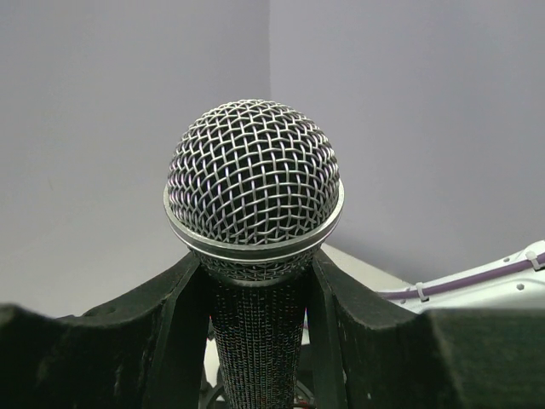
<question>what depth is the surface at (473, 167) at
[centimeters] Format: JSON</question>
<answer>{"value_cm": 62.8}</answer>
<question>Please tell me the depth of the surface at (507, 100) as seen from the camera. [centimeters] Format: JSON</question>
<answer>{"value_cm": 55.1}</answer>
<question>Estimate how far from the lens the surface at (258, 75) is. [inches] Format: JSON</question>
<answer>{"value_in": 31.5}</answer>
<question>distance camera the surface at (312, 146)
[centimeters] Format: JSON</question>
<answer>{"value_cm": 9.2}</answer>
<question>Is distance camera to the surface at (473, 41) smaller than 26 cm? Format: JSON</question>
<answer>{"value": false}</answer>
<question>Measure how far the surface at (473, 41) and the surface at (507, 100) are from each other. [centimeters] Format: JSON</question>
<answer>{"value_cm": 11.3}</answer>
